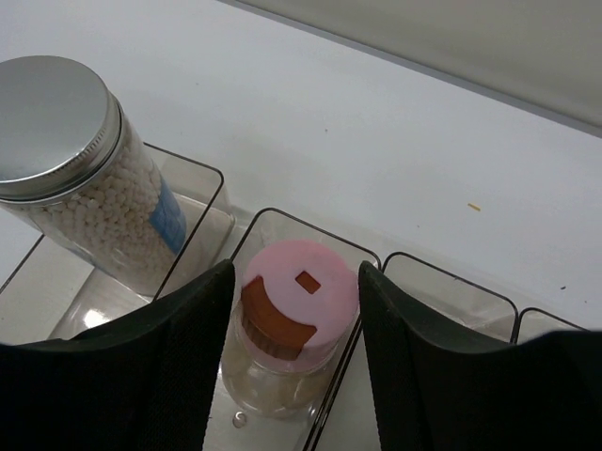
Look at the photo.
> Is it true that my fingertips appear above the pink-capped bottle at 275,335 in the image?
Yes.
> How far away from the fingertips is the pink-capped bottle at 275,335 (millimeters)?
28mm away.
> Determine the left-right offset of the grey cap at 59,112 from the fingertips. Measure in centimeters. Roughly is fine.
Should be 8cm left.
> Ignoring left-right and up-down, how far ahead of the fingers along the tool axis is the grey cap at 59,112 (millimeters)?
30mm from the fingertips.
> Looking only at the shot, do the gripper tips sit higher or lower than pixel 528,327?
The gripper tips are higher in the shot.
